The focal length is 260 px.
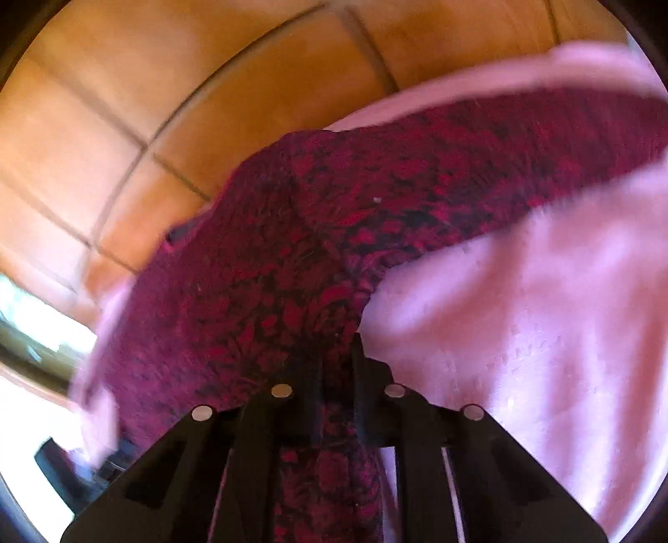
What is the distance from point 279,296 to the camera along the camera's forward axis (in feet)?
0.498

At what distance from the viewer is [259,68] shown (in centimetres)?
26.3

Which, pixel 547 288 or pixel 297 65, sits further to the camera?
pixel 297 65

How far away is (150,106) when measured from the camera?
259 millimetres

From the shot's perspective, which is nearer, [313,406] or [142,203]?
[313,406]

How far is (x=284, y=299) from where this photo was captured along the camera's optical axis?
148 mm

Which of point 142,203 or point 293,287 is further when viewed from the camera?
point 142,203

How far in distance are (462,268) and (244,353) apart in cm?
13.0

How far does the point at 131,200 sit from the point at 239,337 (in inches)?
19.52

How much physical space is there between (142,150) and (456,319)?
0.517 m

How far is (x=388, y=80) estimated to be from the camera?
30.3 cm

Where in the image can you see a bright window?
(33,326)

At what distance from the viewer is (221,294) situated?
18.9 cm

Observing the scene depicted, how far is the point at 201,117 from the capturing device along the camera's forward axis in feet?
1.012

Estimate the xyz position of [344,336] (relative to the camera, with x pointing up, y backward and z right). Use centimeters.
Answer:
(-2.7, -11.7, 0.3)

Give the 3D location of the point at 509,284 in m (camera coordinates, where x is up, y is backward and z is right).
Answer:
(-0.003, -0.104, 0.081)

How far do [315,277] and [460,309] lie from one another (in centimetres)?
7.8

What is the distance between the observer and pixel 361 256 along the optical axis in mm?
136

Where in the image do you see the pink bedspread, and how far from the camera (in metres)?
(542, 334), 0.085 metres
